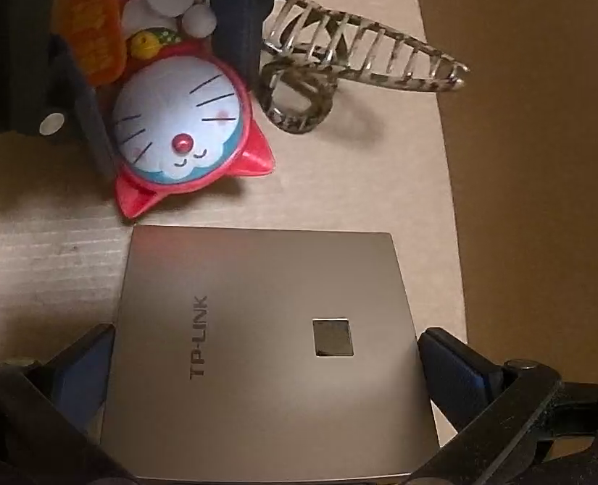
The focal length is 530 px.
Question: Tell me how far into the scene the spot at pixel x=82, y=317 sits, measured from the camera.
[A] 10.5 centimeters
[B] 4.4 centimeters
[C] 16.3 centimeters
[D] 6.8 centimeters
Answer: [C] 16.3 centimeters

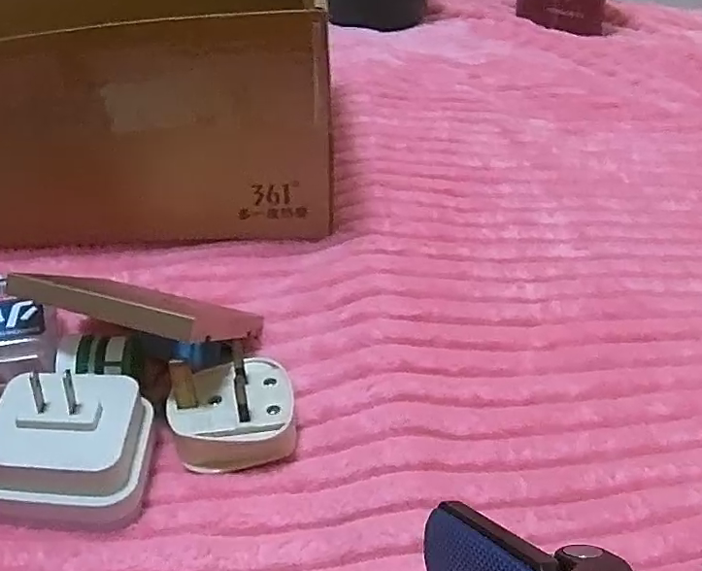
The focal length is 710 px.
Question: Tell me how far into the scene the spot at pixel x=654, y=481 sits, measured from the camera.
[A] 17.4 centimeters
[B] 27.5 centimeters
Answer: [B] 27.5 centimeters

